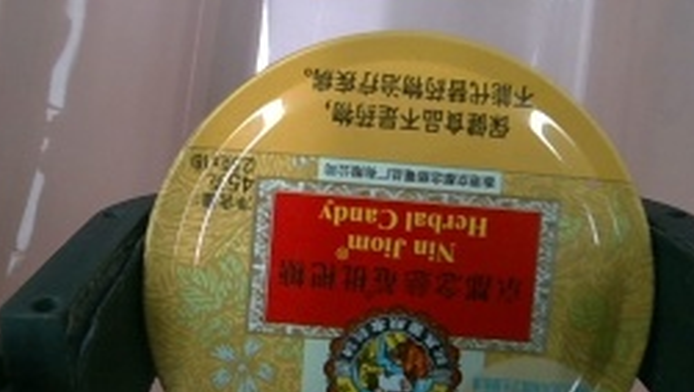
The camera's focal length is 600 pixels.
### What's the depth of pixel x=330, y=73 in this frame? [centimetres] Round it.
8 cm

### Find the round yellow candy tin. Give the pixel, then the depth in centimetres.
x=399, y=280, 8 cm

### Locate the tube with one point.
tube not visible

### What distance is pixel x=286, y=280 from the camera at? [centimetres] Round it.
8 cm

